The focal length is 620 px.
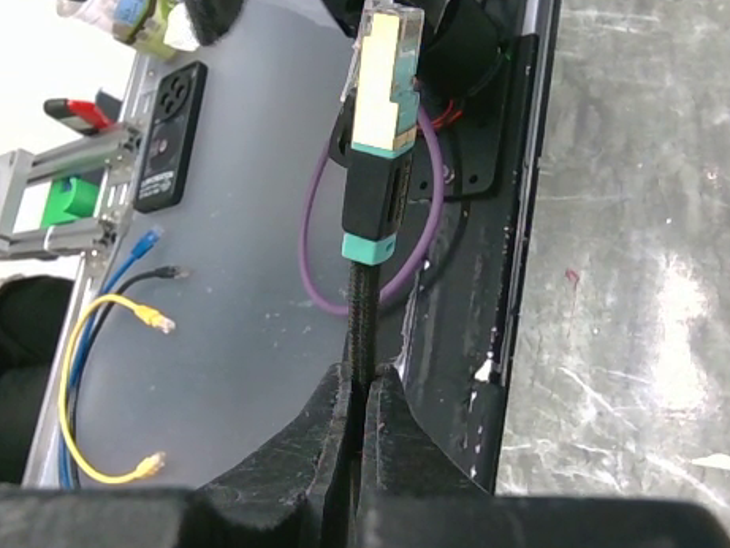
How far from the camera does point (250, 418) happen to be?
0.490 meters

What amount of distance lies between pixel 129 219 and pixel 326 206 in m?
0.312

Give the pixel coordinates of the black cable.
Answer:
[361,322]

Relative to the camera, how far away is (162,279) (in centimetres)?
63.1

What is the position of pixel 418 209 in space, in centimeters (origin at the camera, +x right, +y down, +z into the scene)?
(3.8, -4.4, 43.6)

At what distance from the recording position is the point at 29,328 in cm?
101.8

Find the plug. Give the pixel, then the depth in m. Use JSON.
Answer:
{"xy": [382, 76], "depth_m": 0.108}

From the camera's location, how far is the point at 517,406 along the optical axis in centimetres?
35.4

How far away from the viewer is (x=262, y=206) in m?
0.557

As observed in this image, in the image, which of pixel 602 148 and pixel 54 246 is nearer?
pixel 602 148

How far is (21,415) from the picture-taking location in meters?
0.952

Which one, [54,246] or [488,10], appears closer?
[488,10]

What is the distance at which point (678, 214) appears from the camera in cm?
32.8

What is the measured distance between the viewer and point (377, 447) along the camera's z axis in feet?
0.300

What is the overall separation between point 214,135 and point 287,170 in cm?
13.8

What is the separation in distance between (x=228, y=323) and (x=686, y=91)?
1.261ft

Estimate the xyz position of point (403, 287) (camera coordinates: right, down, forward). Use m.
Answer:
(0.026, 0.009, 0.428)

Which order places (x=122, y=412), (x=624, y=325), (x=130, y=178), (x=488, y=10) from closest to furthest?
(x=624, y=325) < (x=488, y=10) < (x=122, y=412) < (x=130, y=178)

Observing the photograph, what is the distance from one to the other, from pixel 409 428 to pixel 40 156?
0.928 meters
